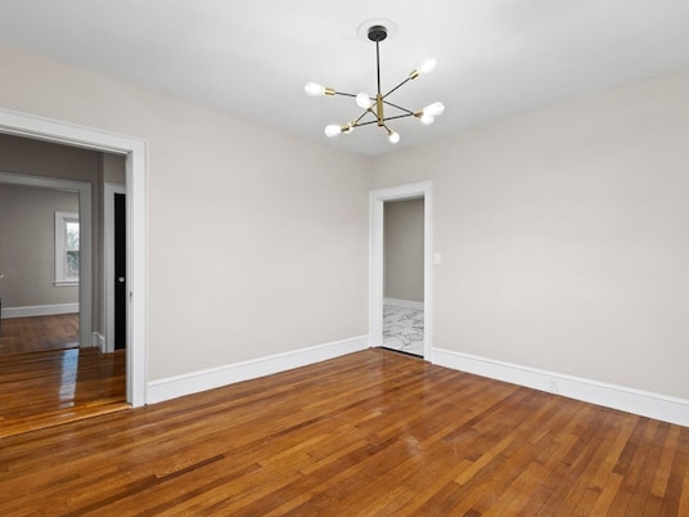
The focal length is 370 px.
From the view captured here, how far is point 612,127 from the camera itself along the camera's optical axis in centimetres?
311

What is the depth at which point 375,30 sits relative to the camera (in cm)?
231

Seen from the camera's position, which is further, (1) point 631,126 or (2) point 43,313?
(2) point 43,313

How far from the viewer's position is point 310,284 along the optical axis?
14.7ft

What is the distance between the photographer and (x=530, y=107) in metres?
3.50

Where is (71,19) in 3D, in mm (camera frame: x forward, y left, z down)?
(2292, 1683, -1472)

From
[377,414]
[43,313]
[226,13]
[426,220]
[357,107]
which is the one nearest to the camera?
[226,13]

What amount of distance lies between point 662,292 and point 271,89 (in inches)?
142

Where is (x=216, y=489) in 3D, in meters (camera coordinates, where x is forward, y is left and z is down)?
(2.05, 0.70, 1.26)

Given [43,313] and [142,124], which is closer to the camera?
[142,124]

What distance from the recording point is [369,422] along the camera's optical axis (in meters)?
2.86

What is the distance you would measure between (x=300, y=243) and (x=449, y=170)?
6.36 ft

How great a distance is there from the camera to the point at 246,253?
3861 millimetres

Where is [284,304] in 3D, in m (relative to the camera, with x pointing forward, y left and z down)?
(4.21, 0.68, 0.52)

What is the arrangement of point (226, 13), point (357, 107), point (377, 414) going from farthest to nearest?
point (357, 107) → point (377, 414) → point (226, 13)

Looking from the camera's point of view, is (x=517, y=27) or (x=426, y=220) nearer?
(x=517, y=27)

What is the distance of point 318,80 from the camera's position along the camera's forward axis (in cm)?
299

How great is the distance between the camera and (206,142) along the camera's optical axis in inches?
140

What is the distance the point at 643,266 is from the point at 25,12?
184 inches

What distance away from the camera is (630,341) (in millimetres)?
3052

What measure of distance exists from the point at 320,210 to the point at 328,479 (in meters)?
3.09

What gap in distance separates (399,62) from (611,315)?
2.74 m

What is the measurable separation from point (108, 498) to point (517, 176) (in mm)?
4049
